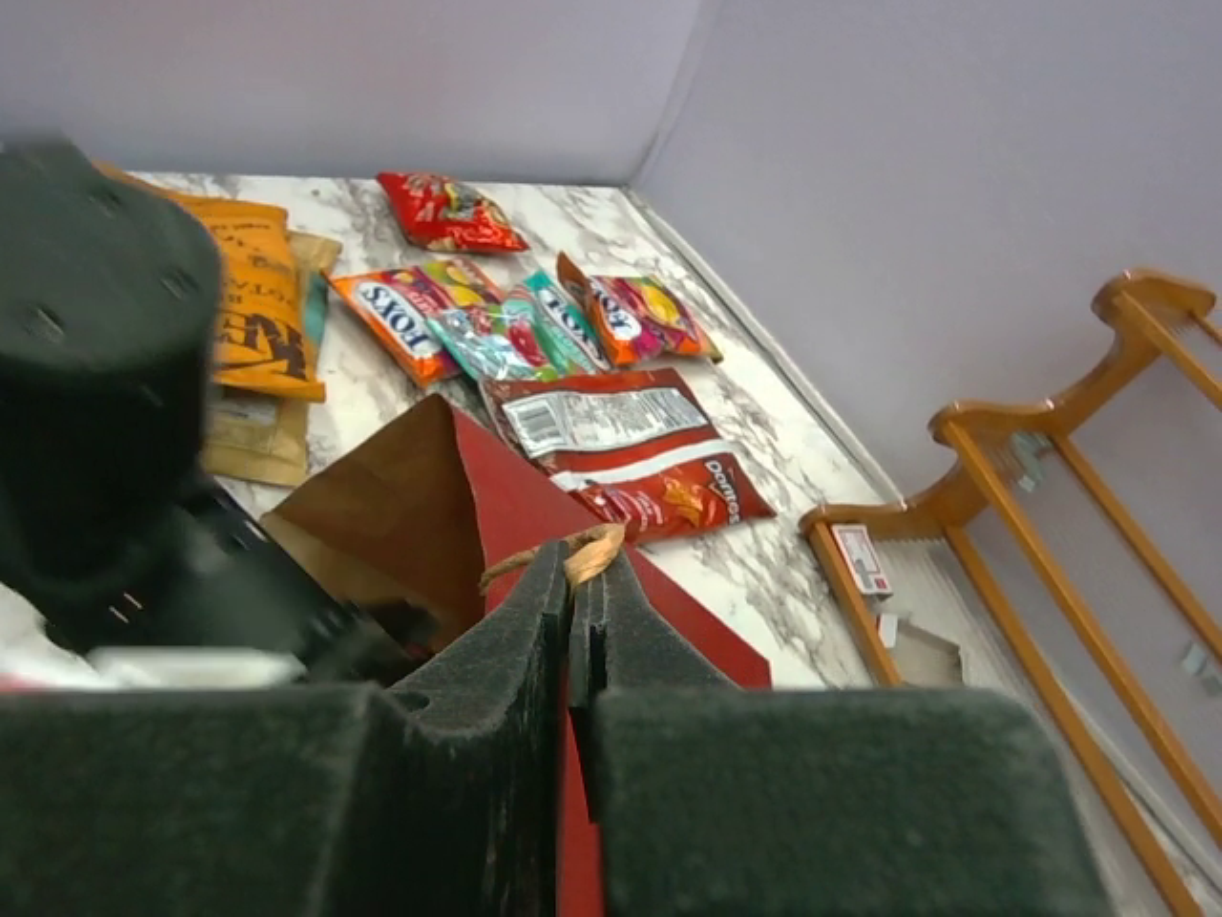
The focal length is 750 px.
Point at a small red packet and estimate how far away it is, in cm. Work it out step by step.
Location: (443, 214)
Edge pixels: (450, 251), (453, 181)
Size in pixels = sqrt((453 - 450)^2 + (251 - 181)^2) = 70 px
Physical size: about 6.8 cm
Distance from the camera = focal length * physical size / size in pixels = 750 * 6.8 / 70 = 72.9 cm
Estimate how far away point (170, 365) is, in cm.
14.8
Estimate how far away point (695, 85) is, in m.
0.910
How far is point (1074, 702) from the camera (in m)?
0.645
